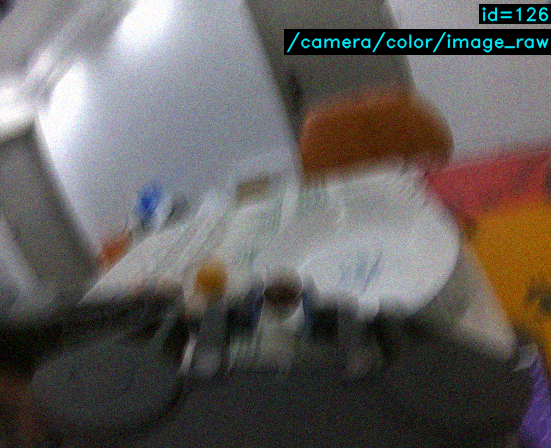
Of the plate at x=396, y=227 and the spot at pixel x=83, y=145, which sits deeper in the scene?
spot at pixel x=83, y=145
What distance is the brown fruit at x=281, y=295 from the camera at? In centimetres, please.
12.8
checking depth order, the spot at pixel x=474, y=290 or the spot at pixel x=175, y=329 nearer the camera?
spot at pixel x=175, y=329
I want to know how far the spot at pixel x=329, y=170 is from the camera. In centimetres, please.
71.7
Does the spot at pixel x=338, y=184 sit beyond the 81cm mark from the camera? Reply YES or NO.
NO.
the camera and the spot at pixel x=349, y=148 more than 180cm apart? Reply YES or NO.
NO.
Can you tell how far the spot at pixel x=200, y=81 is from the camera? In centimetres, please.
154.5
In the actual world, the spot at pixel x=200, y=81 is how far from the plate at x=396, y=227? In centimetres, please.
178.6
